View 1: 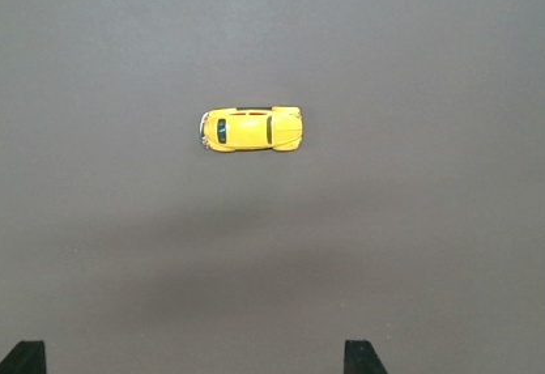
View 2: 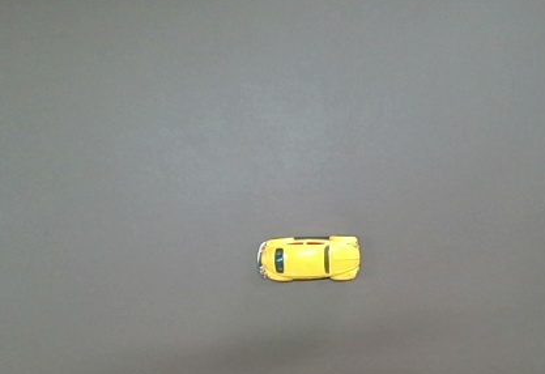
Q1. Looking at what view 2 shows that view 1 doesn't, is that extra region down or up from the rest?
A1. up

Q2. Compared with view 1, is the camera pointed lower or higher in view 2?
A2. higher

